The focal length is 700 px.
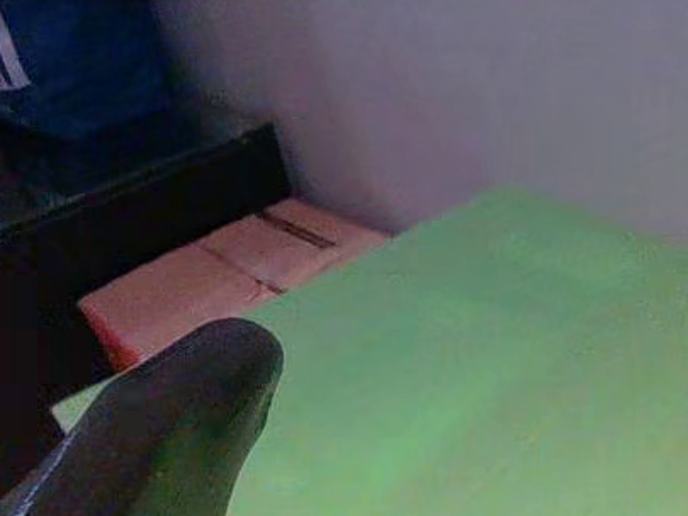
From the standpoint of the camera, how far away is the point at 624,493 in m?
0.34

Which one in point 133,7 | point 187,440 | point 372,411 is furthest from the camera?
point 133,7

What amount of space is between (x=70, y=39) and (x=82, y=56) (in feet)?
0.08

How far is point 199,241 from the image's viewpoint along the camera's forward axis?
882 millimetres

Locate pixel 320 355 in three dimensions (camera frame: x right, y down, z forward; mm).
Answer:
(-16, 68, 482)

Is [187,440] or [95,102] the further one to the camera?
[95,102]

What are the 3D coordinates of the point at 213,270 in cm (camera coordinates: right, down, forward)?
(-14.9, 1.6, 82.1)

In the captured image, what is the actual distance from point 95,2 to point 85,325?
0.42m

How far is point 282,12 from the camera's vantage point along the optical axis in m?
0.81

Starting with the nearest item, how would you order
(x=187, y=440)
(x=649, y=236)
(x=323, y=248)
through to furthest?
1. (x=187, y=440)
2. (x=649, y=236)
3. (x=323, y=248)

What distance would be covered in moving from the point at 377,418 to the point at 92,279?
0.53 meters

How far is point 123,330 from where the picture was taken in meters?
0.76

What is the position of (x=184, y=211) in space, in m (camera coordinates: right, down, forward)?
(-0.192, -0.055, 0.876)

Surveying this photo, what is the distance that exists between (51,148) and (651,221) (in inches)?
29.70

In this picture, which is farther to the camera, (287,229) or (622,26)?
(287,229)

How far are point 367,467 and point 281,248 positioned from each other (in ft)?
1.56

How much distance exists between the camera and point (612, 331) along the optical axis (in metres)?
0.46

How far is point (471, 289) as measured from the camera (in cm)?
52.6

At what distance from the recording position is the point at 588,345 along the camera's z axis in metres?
0.45

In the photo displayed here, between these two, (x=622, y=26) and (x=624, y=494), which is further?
(x=622, y=26)

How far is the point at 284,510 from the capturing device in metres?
0.37

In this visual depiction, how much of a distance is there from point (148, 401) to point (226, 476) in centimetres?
1.8

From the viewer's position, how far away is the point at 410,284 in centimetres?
54.6
